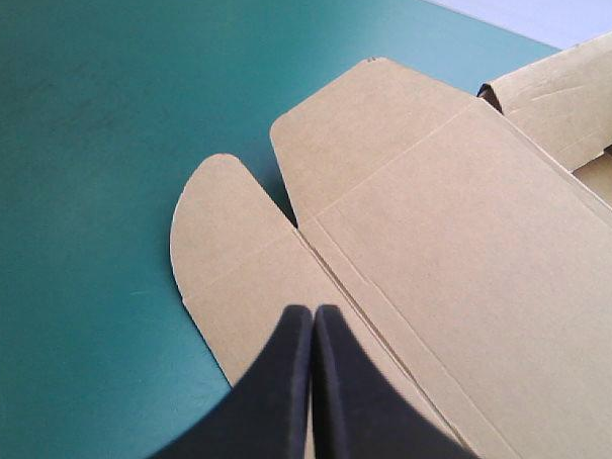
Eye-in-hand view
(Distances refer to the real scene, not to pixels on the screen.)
**Question:** For the log: distance between the point at x=26, y=68 and the point at x=532, y=4?
**Answer:** 63.7 cm

**Question:** Checking: how far is the point at x=26, y=68 from my camera right now?
**Answer:** 47.4 cm

**Question:** Is the point at x=528, y=330 nearer to the point the photo was taken from than the point at x=532, y=4? Reply YES or NO.
**Answer:** YES

**Question:** Tell which is farther away: the point at x=38, y=361 or the point at x=112, y=36.
**Answer:** the point at x=112, y=36

**Question:** Does the point at x=12, y=148 appear closer to the camera than the point at x=553, y=339 in this picture? Reply YES or NO.
**Answer:** NO

**Question:** How far off is the point at x=528, y=330 from the point at x=12, y=148?
**Answer:** 41.2 cm

**Question:** Measure how far the point at x=38, y=361 and the point at x=553, y=339 are from each other.
**Answer:** 31.0 cm

